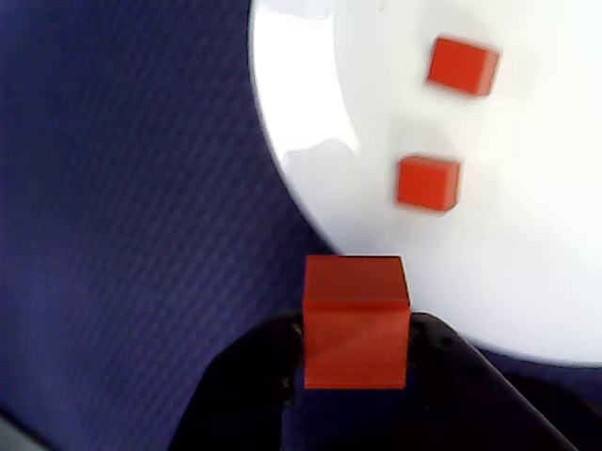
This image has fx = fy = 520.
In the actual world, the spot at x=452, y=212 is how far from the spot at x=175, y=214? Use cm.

15.3

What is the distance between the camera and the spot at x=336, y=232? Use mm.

246

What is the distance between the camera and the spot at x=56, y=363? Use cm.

34.4

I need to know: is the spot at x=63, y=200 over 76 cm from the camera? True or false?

False

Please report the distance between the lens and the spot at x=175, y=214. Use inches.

11.1

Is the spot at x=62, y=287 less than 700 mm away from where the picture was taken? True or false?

True

